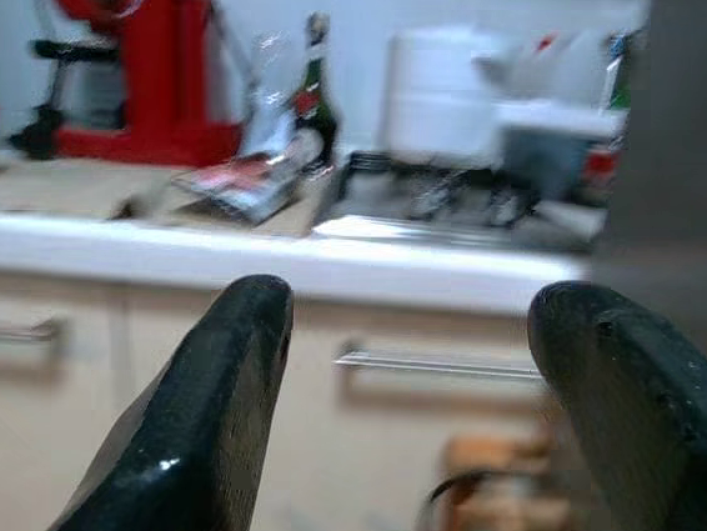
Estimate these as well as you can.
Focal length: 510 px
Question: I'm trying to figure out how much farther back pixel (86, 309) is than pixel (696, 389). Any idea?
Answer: 36.6 cm

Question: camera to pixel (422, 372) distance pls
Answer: 43.6 cm

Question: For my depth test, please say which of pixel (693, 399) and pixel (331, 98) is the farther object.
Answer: pixel (331, 98)

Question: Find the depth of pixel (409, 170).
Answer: 70.7 cm

